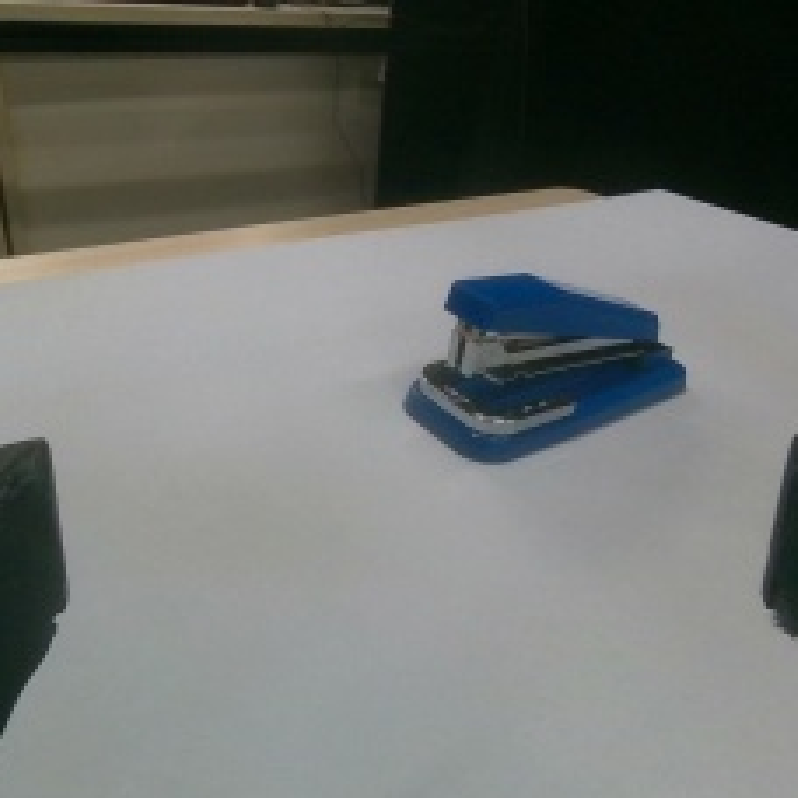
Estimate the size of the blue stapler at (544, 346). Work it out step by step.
True size ≈ 11.0 cm
Edge pixels: (407, 402), (641, 308)
Apparent size = √((641 - 407)² + (402 - 308)²) = 252 px
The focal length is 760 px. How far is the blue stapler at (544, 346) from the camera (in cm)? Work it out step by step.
Depth = focal length × true size / apparent size = 760 × 11.0 / 252 = 33.2 cm
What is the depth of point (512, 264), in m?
0.495
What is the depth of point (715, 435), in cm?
32.2
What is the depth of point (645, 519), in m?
0.268
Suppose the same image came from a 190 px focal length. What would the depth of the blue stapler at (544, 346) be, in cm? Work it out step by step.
Depth = focal length × true size / apparent size = 190 × 11.0 / 252 = 8.3 cm
